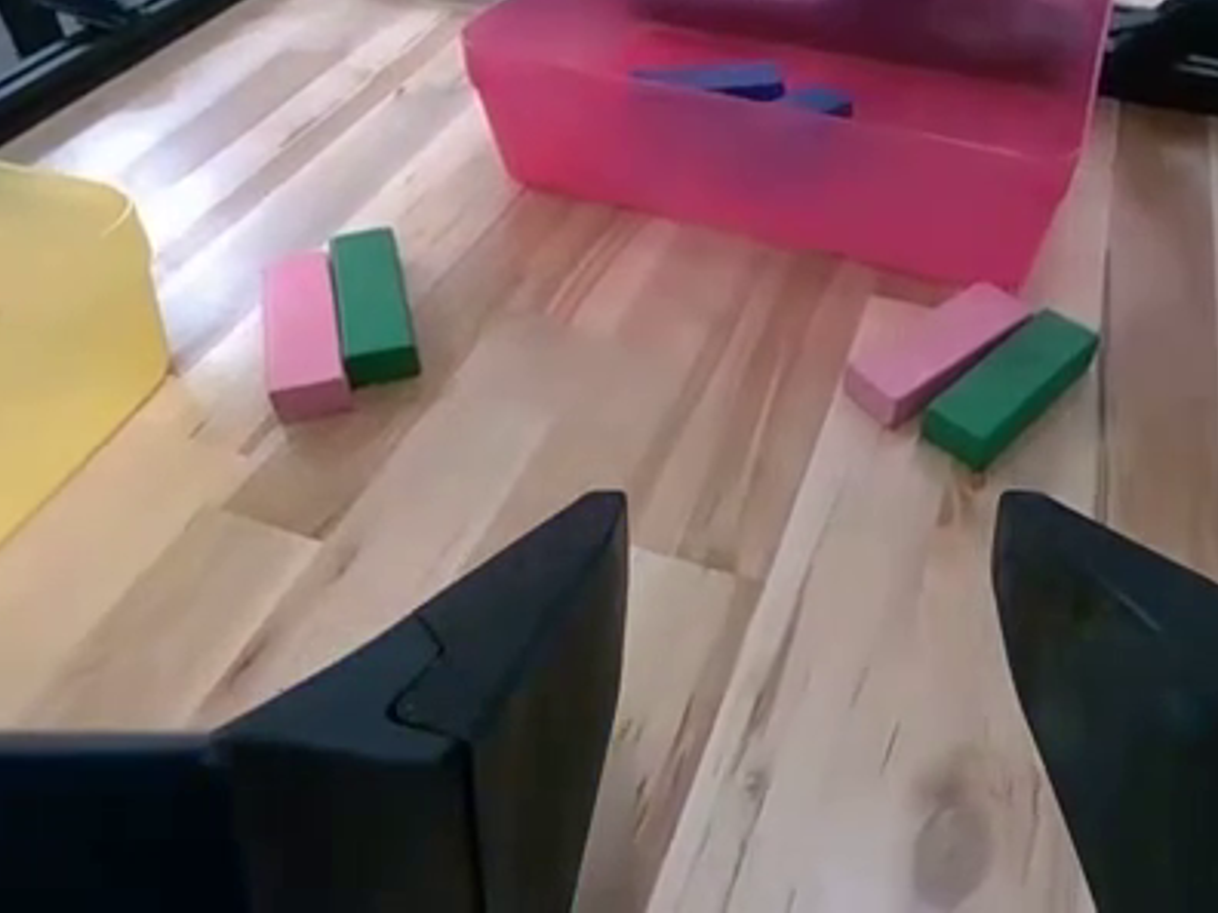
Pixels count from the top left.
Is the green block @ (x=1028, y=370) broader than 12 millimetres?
yes
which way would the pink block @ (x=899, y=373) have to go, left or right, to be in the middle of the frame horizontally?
left
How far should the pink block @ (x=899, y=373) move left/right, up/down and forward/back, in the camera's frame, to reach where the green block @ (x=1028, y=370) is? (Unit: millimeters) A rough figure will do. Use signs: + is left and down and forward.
(-45, -1, +1)
